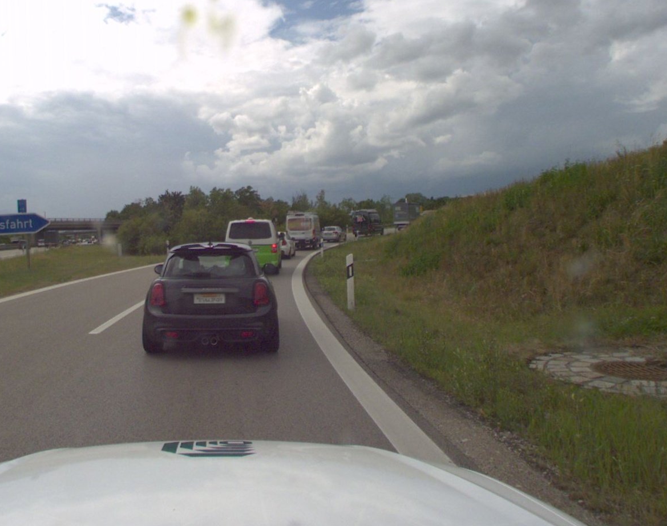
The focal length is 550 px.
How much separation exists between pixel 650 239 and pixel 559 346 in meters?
3.53

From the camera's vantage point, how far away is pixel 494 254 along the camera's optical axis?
15638 mm

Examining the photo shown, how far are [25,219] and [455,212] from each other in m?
19.3

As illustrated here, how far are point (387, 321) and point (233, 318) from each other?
3519mm

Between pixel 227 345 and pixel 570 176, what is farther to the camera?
pixel 570 176

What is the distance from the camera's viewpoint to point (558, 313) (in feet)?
32.7

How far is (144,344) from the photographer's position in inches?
258

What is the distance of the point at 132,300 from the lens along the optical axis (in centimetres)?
1213

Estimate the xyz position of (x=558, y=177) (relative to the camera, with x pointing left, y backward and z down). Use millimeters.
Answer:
(-6124, -17934, -2488)

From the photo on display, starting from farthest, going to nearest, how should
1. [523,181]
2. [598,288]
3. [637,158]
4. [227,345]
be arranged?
[523,181]
[637,158]
[598,288]
[227,345]

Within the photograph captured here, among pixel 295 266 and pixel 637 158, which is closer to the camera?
pixel 637 158

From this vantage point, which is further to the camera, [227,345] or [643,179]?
[643,179]

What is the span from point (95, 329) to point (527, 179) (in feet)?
59.4

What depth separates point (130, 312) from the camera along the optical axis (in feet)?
33.7

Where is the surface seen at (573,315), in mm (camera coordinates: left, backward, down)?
(-3327, -9316, 732)

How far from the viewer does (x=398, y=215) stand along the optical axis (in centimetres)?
7715

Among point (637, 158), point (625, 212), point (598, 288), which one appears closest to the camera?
point (598, 288)

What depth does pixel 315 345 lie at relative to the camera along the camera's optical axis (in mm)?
7573

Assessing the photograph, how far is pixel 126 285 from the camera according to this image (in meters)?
15.3

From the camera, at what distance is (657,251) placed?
10191mm

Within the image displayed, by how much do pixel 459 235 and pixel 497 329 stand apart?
11.9 metres

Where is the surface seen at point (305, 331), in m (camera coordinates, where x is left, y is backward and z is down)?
(0.52, -8.61, 1.02)

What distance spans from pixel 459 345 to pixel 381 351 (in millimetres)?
1133
